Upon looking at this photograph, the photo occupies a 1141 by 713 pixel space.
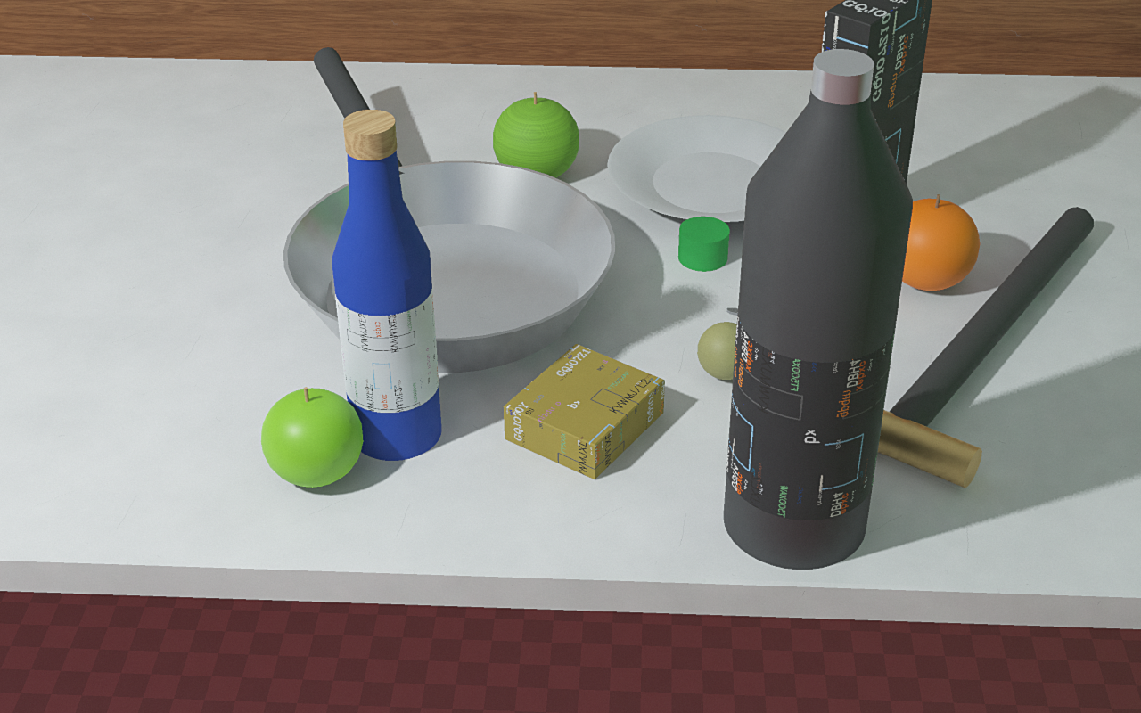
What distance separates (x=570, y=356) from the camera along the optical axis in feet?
3.551

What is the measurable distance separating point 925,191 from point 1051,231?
0.412 feet

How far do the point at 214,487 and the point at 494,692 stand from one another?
29.81 inches

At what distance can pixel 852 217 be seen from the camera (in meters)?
0.819

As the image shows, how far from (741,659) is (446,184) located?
2.393ft

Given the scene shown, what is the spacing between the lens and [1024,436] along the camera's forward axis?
105.9 cm

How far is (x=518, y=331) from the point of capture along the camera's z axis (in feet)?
3.545

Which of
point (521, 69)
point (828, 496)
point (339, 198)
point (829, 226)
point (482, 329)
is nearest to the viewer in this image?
point (829, 226)

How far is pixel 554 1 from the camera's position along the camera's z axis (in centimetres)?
154.5

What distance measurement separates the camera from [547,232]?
124.0 cm

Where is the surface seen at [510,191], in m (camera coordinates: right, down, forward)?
(-0.047, -0.129, 1.255)

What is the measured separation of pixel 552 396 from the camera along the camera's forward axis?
3.437 feet

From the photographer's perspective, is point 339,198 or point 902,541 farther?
point 339,198

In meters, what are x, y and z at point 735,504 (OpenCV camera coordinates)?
(0.099, 0.089, 0.962)

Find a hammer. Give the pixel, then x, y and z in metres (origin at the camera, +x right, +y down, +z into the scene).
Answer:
(967, 355), at (0.270, -0.001, 1.091)

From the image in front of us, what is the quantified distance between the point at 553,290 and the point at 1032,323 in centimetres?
34.9

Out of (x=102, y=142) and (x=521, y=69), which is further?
(x=521, y=69)

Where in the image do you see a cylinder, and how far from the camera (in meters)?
(703, 243), 1.201 meters

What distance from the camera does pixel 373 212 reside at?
0.945 m
